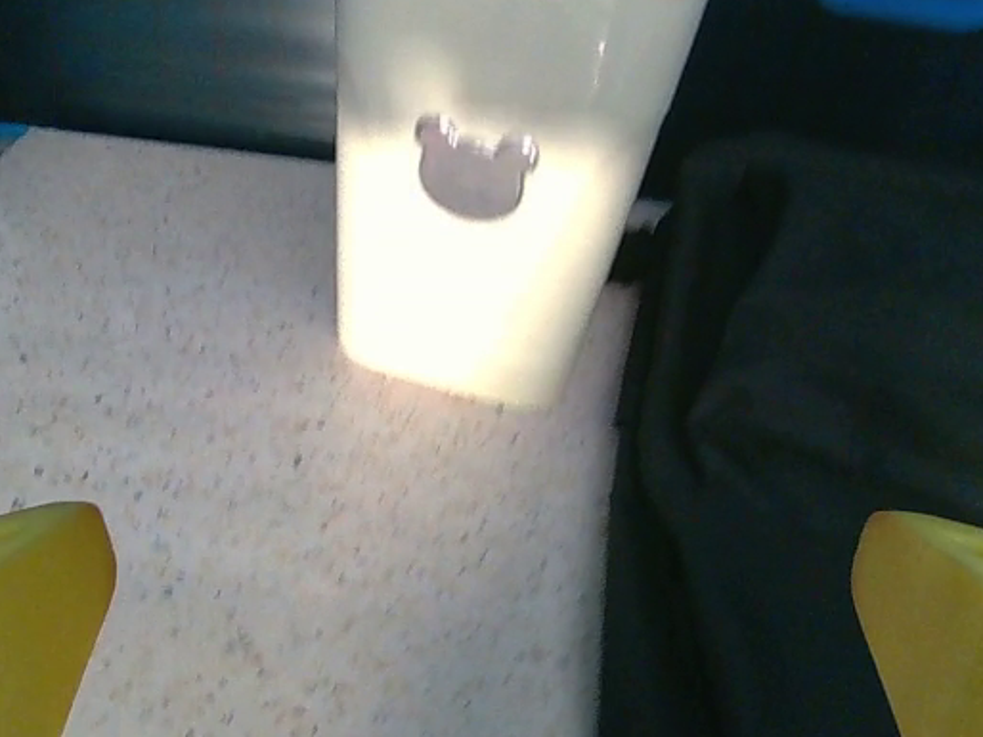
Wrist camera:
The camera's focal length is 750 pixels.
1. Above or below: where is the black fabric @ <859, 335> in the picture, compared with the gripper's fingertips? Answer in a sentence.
In the picture, the black fabric @ <859, 335> is above the gripper's fingertips.
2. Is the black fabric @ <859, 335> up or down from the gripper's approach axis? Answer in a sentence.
In gripper coordinates, the vertical direction toward the black fabric @ <859, 335> is down.
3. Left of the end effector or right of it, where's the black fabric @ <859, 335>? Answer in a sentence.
Measured against the claw, the black fabric @ <859, 335> lies right.
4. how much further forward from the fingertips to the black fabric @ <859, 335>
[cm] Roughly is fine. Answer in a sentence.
The approach depth from the fingertips to the black fabric @ <859, 335> is about 20 centimeters.
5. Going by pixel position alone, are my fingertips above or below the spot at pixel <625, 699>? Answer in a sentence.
In the shot, the fingertips are above the spot at pixel <625, 699>.
